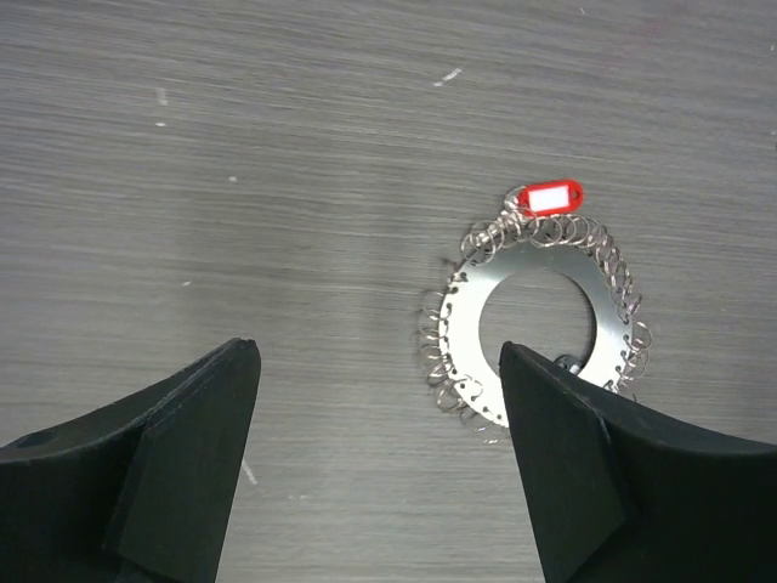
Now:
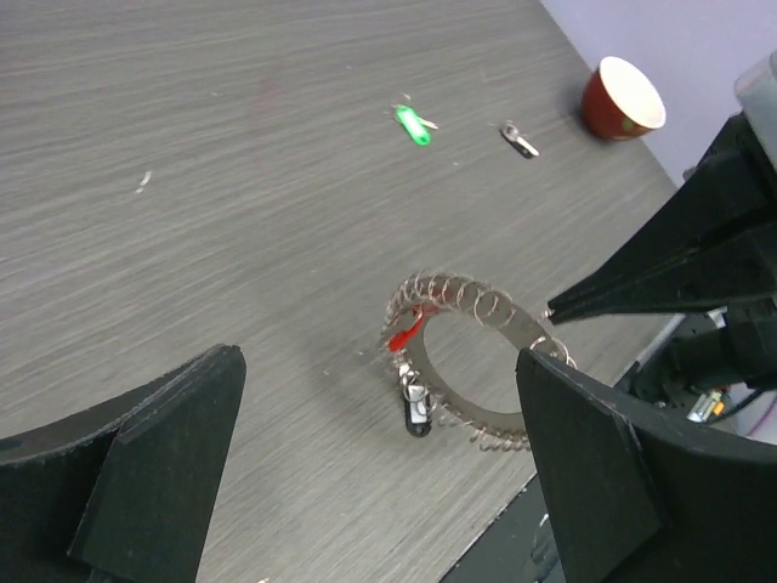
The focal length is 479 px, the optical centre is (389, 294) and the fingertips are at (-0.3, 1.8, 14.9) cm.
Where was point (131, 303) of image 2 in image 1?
[362, 192]
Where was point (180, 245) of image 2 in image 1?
[438, 162]
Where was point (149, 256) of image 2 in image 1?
[404, 157]
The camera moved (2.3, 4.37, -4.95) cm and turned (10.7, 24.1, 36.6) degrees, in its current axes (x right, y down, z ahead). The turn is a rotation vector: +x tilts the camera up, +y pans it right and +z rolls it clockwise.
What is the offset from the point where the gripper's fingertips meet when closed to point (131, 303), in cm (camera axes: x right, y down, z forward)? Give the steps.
In image 1: (362, 192)
Lens distortion: small
Corrected for the turn = (362, 192) rotated by (-10.7, -24.1, -36.6) degrees = (122, 380)
Parallax in y = 380 - 303 = 77 px
Pixels from centre = 380 - 294 = 86 px
Depth = (focal length × move down - pixels from centre × move ahead) / parallax = (479 × 4.37 - 86 × (-4.95)) / 77 = (2093.23 - (-425.7)) / 77 = 2518.93 / 77 = 32.7 cm
Right of the camera ≈ -17.8 cm
Down from the camera ≈ 0.6 cm
Offset = (right, down, depth) - fingertips = (-17.8, 0.6, 32.7) - (-0.3, 1.8, 14.9) = (-17.5, -1.2, 17.8) cm
Between the fingers? no
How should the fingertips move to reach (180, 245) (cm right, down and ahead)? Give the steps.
In image 1: (438, 162)
Lens distortion: small
Corrected for the turn = (438, 162) rotated by (-10.7, -24.1, -36.6) degrees = (180, 306)
Parallax in y = 306 - 245 = 61 px
Pixels from centre = 306 - 294 = 12 px
Depth = (focal length × move down - pixels from centre × move ahead) / parallax = (479 × 4.37 - 12 × (-4.95)) / 61 = (2093.23 - (-59.4)) / 61 = 2152.63 / 61 = 35.3 cm
Right of the camera = (x - centre x) × depth / focal length = (180 - 389) × 35.3 / 479 = -15.4 cm
Down from the camera = (y - centre y) × depth / focal length = (245 - 294) × 35.3 / 479 = -3.6 cm
Offset = (right, down, depth) - fingertips = (-15.4, -3.6, 35.3) - (-0.3, 1.8, 14.9) = (-15.1, -5.4, 20.4) cm
Between the fingers? no
